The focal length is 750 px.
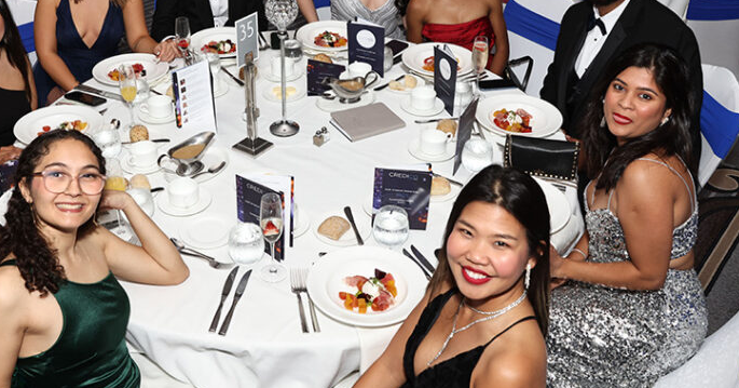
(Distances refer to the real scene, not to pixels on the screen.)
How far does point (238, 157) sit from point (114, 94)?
2.51 feet

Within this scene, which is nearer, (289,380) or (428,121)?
(289,380)

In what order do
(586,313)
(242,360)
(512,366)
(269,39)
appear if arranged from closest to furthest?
(512,366) → (242,360) → (586,313) → (269,39)

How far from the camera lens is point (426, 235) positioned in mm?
2303

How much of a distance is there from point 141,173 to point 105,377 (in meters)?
0.85

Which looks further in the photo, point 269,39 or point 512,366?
point 269,39

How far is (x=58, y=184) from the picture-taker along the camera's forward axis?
173 centimetres

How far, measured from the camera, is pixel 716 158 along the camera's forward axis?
116 inches

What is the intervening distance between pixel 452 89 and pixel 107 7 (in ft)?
6.27

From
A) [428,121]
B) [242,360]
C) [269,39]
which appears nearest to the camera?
[242,360]

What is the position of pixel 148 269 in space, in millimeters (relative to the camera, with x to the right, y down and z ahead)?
(-597, 204, 2007)

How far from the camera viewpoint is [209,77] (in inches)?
102

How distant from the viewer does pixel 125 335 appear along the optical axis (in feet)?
6.64

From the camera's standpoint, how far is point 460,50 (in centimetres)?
342

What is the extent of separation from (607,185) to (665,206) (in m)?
0.18

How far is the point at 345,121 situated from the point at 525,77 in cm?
139

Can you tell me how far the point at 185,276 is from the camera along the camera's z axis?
2050mm

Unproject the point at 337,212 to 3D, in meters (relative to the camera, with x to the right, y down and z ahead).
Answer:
(-0.10, 0.06, 2.37)

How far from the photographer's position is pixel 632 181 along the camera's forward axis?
2173 mm

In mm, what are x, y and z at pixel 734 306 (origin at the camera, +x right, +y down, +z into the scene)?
(1598, 490, 3474)

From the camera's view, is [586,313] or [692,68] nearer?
[586,313]

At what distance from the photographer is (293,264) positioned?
7.07 feet

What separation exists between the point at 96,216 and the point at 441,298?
1006mm
